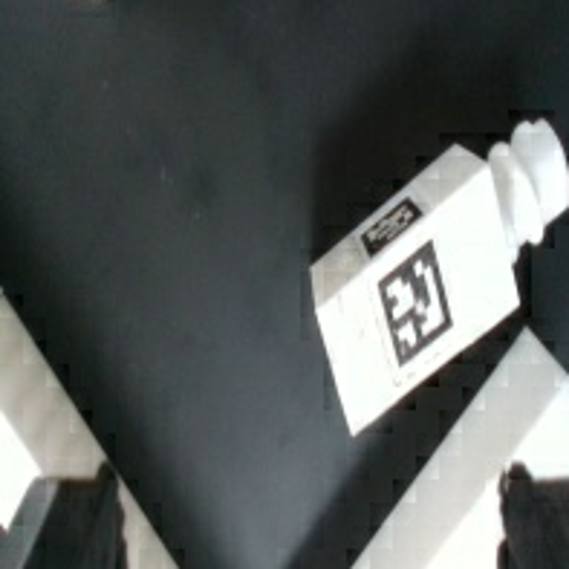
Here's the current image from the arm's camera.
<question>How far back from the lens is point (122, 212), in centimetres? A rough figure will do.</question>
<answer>18 cm</answer>
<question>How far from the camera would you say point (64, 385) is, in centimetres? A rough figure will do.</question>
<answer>19 cm</answer>
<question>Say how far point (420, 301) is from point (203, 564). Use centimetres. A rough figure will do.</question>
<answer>12 cm</answer>
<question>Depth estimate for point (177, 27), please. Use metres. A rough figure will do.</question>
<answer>0.17 m</answer>
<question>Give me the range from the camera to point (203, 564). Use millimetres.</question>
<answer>203 mm</answer>
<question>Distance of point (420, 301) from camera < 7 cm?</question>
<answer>no</answer>
